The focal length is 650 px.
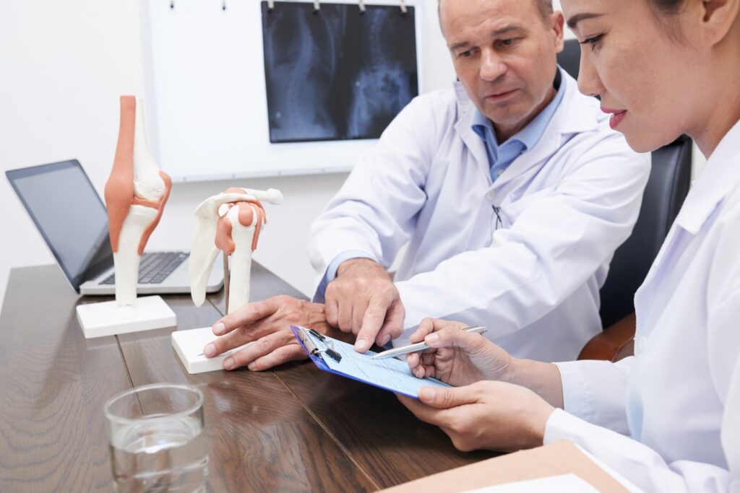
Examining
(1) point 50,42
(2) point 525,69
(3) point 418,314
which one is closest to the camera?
(3) point 418,314

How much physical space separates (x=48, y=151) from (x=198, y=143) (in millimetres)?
510

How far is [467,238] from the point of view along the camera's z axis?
1604mm

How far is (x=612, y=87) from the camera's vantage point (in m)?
0.80

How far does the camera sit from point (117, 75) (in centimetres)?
230

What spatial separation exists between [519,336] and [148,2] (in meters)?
1.75

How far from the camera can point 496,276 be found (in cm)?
126

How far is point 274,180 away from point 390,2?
2.89 feet

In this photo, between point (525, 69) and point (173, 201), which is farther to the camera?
point (173, 201)

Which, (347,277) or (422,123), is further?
(422,123)

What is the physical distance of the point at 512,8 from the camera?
1.40 metres

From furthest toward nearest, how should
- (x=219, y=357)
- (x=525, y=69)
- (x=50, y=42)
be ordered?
(x=50, y=42) > (x=525, y=69) > (x=219, y=357)

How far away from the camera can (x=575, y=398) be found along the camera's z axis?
3.18ft

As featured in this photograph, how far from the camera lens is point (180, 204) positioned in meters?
2.47

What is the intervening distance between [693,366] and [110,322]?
0.89 m

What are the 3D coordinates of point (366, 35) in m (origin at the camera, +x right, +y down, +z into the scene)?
(-0.01, -0.86, 2.65)

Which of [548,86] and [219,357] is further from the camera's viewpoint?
[548,86]

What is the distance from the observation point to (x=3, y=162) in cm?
220

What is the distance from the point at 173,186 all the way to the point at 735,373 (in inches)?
85.6

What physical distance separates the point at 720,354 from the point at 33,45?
2.28m

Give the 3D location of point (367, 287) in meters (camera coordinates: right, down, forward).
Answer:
(0.00, 0.07, 1.12)

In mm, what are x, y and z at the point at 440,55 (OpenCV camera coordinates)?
(309, -837, 2854)

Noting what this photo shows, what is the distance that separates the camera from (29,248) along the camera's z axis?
228cm
